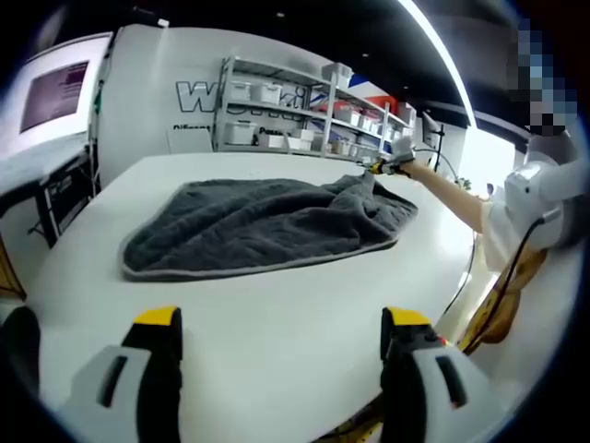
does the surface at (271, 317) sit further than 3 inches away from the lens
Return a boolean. True
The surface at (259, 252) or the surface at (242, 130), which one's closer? The surface at (259, 252).
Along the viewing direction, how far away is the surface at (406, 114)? 162.8 inches.
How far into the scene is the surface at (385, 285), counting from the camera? 7.8 inches.
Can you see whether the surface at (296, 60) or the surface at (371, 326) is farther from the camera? The surface at (296, 60).
